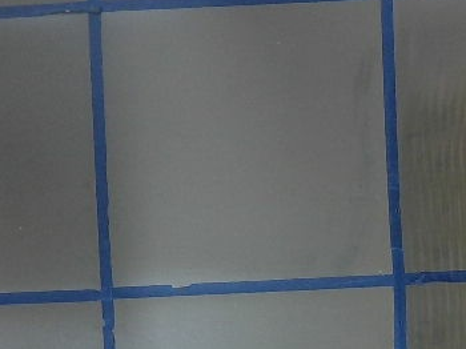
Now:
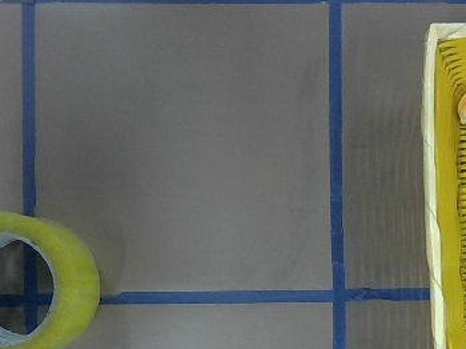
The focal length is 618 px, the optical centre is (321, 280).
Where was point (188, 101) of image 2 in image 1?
[248, 99]
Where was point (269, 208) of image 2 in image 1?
[329, 198]
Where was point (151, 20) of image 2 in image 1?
[210, 23]
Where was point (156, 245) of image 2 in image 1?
[223, 238]
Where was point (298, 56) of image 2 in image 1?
[352, 50]
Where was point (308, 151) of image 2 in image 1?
[364, 141]
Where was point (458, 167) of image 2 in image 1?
out of view
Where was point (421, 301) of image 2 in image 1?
out of view
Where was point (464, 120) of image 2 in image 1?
out of view
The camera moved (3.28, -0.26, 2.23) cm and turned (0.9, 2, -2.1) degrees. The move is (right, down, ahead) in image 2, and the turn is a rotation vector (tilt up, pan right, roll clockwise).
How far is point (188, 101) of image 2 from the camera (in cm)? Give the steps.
Match in image 1: (248, 99)
Lens distortion: small
With the camera's turn undone = (248, 99) rotated by (-0.9, -2, 2.1) degrees = (233, 106)
Shift in x = 233 - 188 = 45 px
Pixels from centre = 233 - 321 = -88 px
Depth = (focal length · move right - pixels from centre · move ahead) / shift = (618 · 3.28 - (-88) · 2.23) / 45 = (2027.04 - (-196.24)) / 45 = 2223.28 / 45 = 49.4 cm
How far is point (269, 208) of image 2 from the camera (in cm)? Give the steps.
Match in image 1: (329, 198)
Lens distortion: small
With the camera's turn undone = (329, 198) rotated by (-0.9, -2, 2.1) degrees = (310, 208)
Shift in x = 310 - 269 = 41 px
Pixels from centre = 310 - 321 = -11 px
Depth = (focal length · move right - pixels from centre · move ahead) / shift = (618 · 3.28 - (-11) · 2.23) / 41 = (2027.04 - (-24.53)) / 41 = 2051.57 / 41 = 50.0 cm
